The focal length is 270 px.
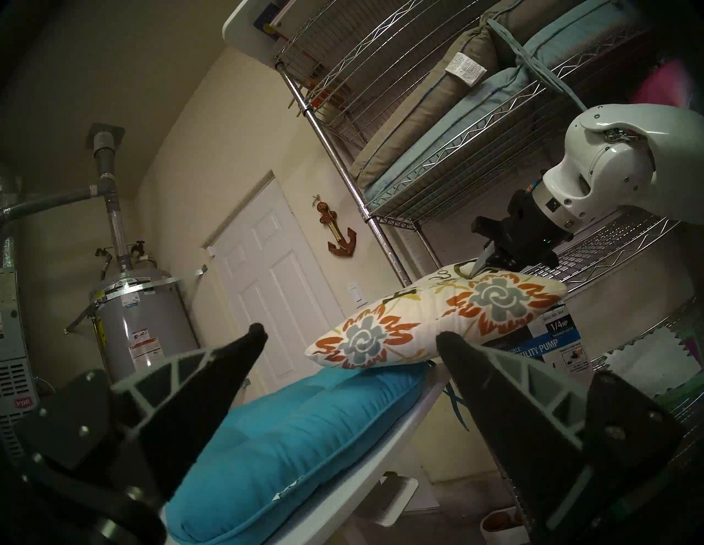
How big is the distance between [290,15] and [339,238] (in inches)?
34.33

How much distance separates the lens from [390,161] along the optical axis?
684 millimetres

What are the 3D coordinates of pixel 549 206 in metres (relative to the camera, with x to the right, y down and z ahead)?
(0.234, -0.076, 0.287)

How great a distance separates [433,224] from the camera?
3.850ft

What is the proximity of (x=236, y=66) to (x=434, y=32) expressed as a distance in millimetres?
1482

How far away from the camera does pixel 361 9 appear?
720 mm

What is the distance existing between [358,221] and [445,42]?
0.783m

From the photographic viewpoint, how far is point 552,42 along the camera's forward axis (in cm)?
40.1

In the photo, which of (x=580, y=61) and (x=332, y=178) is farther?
(x=332, y=178)

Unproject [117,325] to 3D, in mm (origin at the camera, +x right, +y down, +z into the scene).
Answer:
(-1511, 359, 1516)

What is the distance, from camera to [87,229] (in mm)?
1998

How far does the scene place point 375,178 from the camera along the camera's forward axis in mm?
719

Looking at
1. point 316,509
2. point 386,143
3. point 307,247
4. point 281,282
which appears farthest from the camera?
point 281,282

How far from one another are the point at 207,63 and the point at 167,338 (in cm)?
202.9

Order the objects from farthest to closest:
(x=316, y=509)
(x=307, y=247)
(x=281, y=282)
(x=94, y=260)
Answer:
(x=94, y=260) → (x=281, y=282) → (x=307, y=247) → (x=316, y=509)

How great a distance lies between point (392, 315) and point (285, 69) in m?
0.858

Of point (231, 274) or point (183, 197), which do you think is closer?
point (231, 274)

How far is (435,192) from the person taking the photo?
2.659 feet

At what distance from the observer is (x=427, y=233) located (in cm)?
119.3

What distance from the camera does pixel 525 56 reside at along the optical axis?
429 mm

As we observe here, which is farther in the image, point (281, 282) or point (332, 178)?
point (281, 282)

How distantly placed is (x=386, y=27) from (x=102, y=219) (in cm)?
285.5

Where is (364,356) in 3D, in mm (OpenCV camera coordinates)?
(22, 123, 378)
